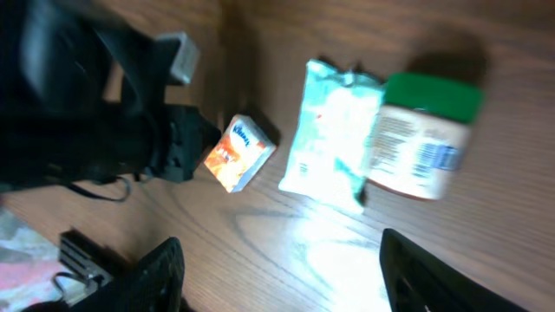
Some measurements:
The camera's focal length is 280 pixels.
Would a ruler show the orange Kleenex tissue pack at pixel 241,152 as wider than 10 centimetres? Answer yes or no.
No.

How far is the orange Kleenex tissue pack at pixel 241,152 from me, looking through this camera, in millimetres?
Estimated at 302 millimetres.

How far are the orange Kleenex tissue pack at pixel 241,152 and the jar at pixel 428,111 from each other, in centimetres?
About 18.2 centimetres apart.

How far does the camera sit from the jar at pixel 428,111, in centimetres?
About 18.6 centimetres from the camera.

